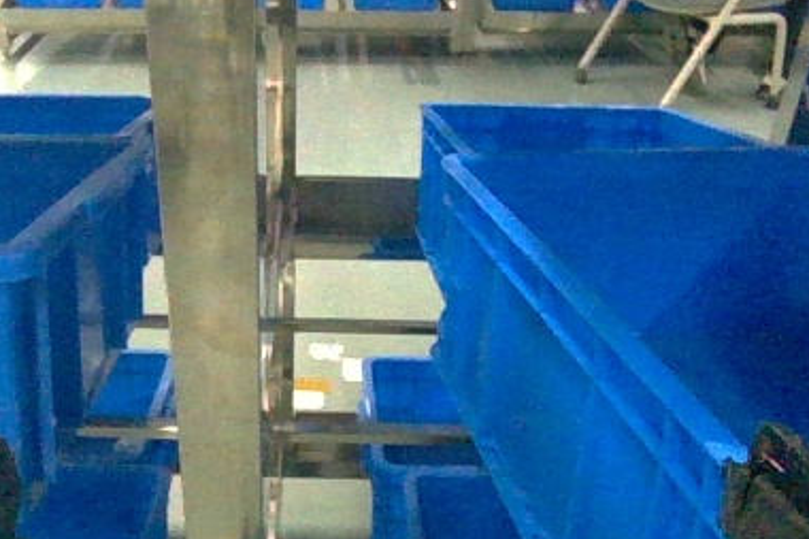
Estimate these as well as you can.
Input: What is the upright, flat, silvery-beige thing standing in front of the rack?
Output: A metal post
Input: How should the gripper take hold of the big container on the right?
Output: Grip it firmly by its rim and keep it level while moving it, so it doesn't tip or catch on the rack.
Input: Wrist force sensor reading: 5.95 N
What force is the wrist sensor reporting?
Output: The wrist sensor is reporting 5.95 N.
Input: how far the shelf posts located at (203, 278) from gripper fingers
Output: 244 mm
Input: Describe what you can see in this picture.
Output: Blue plastic bins sit on a metal rack with a wide upright post between them, with a pale floor and the legs of a chair visible behind.
